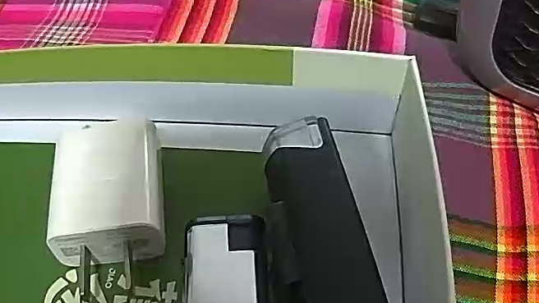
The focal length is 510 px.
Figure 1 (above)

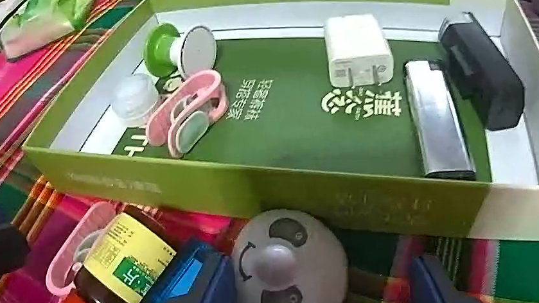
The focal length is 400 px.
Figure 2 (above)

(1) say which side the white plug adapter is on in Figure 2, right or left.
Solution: Right
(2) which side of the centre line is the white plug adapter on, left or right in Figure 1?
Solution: Left
